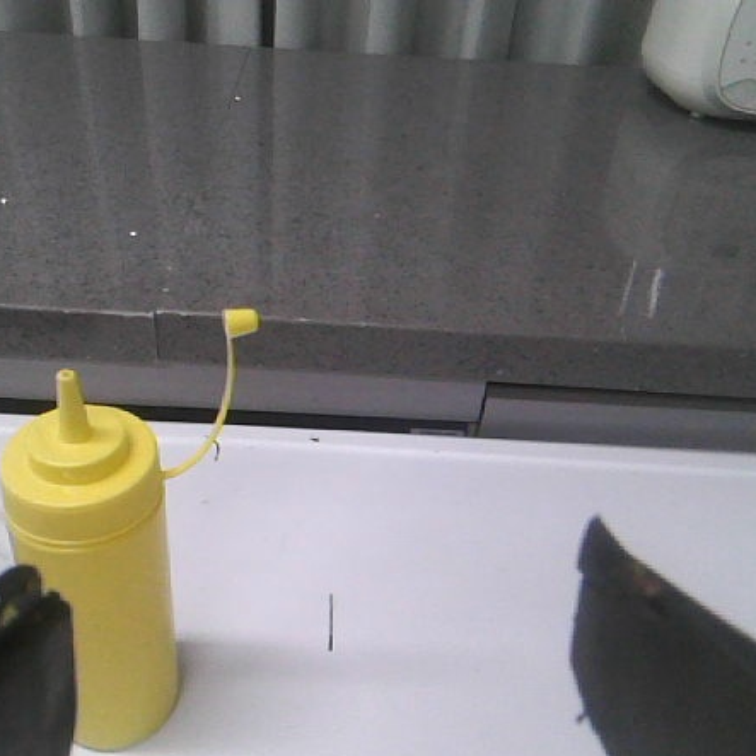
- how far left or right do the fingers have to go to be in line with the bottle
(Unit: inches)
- 3.2 inches to the left
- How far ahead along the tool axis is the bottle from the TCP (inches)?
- about 6.8 inches
